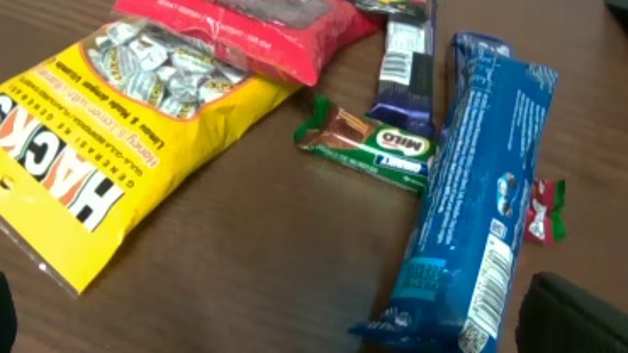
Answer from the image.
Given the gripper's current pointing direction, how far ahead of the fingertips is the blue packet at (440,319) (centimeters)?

around 7.5 centimeters

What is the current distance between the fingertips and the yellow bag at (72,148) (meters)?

around 0.174 meters

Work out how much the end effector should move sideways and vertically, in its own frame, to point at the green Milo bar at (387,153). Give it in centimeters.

right by 6.4 centimeters, down by 7.4 centimeters

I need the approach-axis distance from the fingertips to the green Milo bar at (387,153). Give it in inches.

around 6.8 inches

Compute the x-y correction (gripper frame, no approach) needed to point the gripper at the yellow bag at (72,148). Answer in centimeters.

left by 8.5 centimeters, down by 5.4 centimeters

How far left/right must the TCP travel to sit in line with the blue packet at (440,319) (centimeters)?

right by 6.5 centimeters

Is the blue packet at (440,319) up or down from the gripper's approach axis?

down

